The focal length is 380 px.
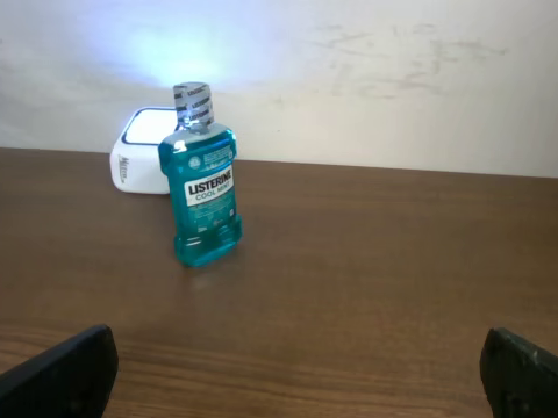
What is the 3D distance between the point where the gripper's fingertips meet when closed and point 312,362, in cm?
21.1

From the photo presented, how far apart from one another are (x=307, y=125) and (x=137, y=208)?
0.284 meters

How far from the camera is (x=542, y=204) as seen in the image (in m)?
0.503

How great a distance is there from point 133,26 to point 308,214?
38.5 cm

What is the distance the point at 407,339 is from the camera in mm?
305

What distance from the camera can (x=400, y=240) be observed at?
0.430 m

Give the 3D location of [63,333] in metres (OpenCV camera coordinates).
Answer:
(-0.177, 0.103, 0.317)

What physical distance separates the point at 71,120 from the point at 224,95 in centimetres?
27.5

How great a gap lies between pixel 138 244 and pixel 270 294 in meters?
0.170

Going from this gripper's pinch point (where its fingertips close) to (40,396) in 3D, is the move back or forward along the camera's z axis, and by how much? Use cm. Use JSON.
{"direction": "back", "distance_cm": 2.5}

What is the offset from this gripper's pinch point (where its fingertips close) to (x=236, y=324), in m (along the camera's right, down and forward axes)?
(-0.040, 0.064, 0.228)

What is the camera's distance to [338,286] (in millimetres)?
363

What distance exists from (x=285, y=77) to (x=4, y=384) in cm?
55.8

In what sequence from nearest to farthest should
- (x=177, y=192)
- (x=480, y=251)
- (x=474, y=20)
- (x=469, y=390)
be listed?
(x=469, y=390) → (x=177, y=192) → (x=480, y=251) → (x=474, y=20)

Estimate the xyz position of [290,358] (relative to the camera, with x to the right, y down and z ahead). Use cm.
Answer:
(0.9, 11.6, 29.2)

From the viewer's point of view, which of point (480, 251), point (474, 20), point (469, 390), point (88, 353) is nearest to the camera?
point (88, 353)

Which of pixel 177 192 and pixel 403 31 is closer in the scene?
pixel 177 192

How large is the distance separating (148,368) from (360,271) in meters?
0.213

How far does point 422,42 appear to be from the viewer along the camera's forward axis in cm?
52.0

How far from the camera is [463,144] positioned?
1.914ft

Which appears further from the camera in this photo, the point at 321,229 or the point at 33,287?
the point at 321,229

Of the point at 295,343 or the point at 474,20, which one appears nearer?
the point at 295,343

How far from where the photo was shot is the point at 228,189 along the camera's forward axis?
377 millimetres

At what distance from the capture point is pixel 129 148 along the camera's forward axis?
51.5 cm

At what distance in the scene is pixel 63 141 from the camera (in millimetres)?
676

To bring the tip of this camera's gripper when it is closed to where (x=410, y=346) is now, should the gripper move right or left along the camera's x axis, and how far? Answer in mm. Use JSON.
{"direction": "right", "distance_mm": 102}

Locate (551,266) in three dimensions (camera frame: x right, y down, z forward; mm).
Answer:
(291, 61, 386)
